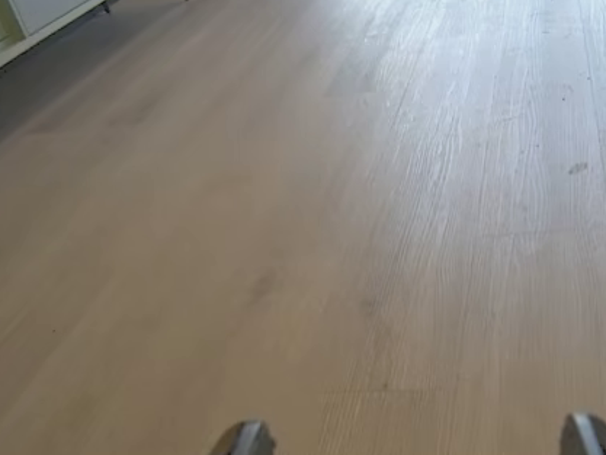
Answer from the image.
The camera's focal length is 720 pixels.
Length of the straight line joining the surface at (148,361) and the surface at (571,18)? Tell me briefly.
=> Close to 1198 millimetres.
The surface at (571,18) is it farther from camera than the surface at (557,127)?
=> Yes.
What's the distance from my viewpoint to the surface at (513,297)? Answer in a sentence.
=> It's 818 millimetres away.
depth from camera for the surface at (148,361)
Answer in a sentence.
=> Its depth is about 909 millimetres.
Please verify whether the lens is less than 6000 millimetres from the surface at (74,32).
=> Yes.
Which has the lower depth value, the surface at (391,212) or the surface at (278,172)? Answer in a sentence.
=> The surface at (391,212) is closest.
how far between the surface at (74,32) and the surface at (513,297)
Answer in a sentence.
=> I get 2176 millimetres.
